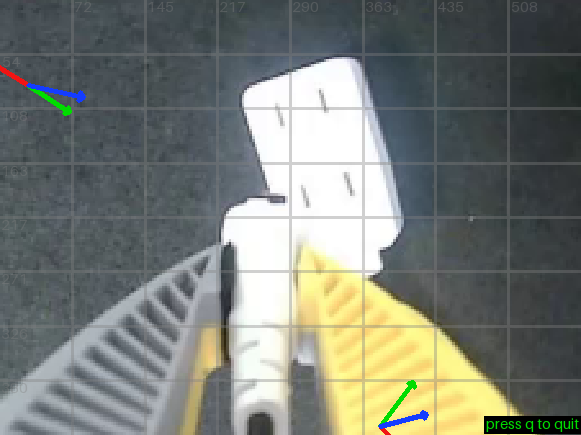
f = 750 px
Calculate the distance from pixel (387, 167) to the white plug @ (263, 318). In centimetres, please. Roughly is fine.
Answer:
around 9 cm
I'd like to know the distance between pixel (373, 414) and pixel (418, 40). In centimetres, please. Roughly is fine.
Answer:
around 13 cm
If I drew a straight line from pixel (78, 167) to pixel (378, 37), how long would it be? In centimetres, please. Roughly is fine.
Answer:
around 10 cm
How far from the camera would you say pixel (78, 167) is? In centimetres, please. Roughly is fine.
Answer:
around 23 cm
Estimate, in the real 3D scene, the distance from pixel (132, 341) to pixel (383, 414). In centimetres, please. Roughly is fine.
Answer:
around 4 cm
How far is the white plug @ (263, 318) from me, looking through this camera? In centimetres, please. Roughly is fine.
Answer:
around 12 cm
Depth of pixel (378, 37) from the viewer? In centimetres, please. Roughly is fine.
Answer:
around 20 cm
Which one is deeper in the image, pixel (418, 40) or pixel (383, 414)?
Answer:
pixel (418, 40)
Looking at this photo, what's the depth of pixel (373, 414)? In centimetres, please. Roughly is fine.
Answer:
around 9 cm
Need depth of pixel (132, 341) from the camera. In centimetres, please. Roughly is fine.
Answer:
around 10 cm
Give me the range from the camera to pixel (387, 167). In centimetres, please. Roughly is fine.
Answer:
around 20 cm
